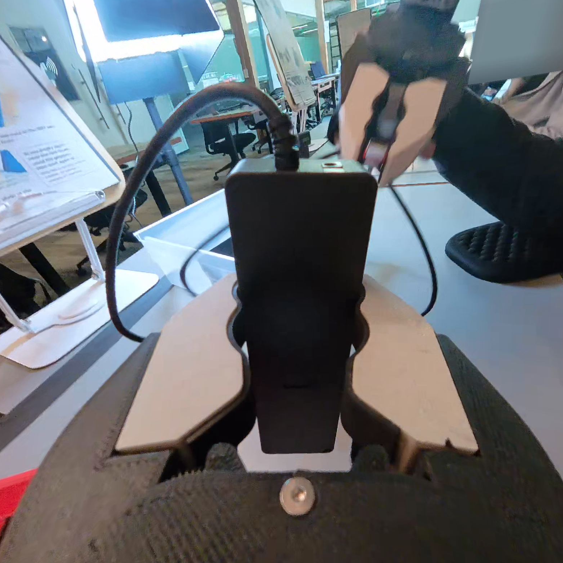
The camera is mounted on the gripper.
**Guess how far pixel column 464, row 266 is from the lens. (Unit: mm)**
Approximately 390 mm.

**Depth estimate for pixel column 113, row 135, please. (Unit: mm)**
Close to 4999 mm.

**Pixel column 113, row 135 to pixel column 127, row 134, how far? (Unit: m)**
It's about 0.236 m.

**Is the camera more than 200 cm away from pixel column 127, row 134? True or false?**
True.

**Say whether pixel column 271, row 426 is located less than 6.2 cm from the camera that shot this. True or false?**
False.

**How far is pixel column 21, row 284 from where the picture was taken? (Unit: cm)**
The depth is 183.1 cm.

